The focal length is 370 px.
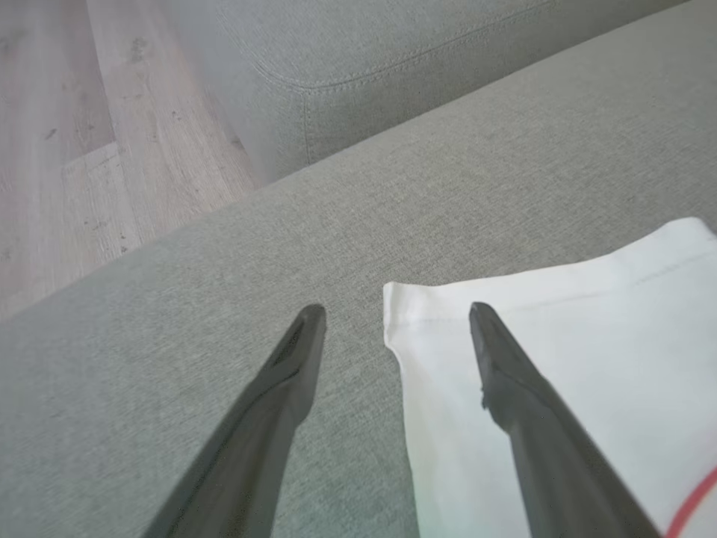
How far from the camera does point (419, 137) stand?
224 mm

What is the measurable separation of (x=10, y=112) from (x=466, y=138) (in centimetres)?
130.8

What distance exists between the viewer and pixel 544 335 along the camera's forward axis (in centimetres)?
13.2

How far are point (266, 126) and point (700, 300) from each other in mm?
356

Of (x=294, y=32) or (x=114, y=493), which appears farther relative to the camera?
(x=294, y=32)

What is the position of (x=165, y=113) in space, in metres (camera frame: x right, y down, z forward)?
(-0.448, -0.361, 0.900)

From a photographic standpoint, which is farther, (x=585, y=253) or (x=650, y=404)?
(x=585, y=253)

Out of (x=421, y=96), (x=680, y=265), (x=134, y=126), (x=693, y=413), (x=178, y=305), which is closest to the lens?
(x=693, y=413)

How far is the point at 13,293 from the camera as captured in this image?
697 mm

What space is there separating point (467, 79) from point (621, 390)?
319mm

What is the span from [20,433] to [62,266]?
0.685m

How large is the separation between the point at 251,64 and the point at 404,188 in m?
0.254

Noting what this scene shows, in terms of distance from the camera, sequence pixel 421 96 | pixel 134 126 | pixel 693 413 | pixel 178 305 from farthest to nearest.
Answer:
pixel 134 126, pixel 421 96, pixel 178 305, pixel 693 413

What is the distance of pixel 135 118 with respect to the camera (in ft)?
2.982

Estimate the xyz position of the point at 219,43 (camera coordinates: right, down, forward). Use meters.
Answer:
(-0.148, -0.241, 0.408)

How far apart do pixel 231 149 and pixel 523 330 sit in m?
0.793

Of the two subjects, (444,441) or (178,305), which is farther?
(178,305)

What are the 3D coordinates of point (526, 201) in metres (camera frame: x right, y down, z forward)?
(0.081, -0.033, 0.169)

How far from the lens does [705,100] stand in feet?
0.611

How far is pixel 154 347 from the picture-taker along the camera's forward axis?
169 millimetres

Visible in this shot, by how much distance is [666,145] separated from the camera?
0.172 meters

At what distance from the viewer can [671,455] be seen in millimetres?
104

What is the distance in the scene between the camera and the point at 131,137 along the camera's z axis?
87.6 centimetres
